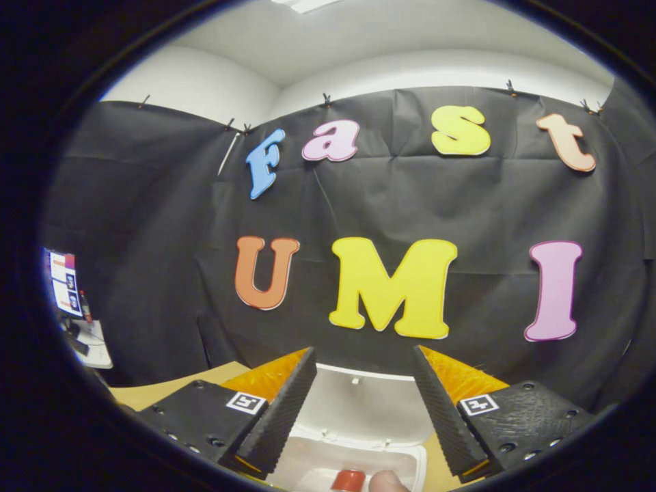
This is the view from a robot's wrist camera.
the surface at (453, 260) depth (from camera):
48.5 centimeters
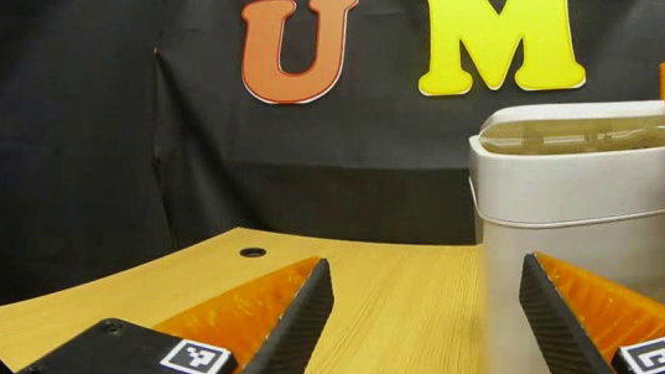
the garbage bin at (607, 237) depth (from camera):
17.4 centimeters
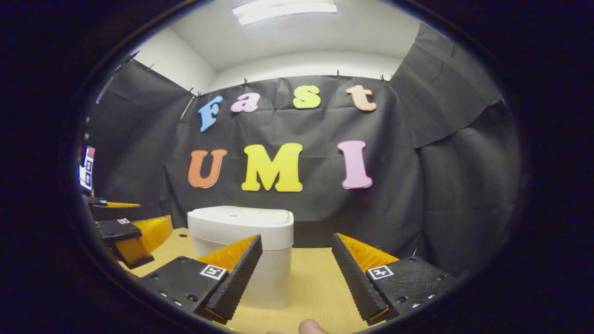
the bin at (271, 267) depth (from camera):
19.2 centimeters
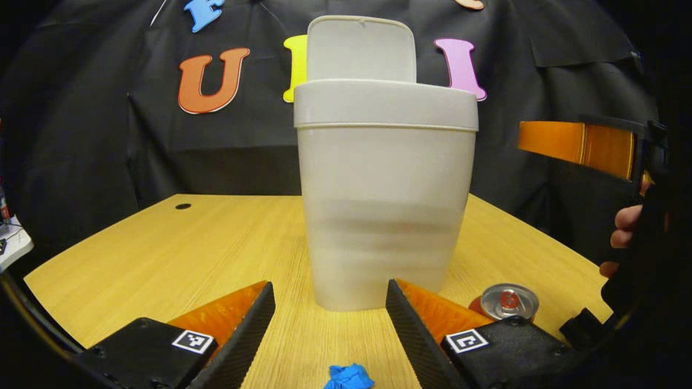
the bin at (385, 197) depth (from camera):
20.7 centimeters
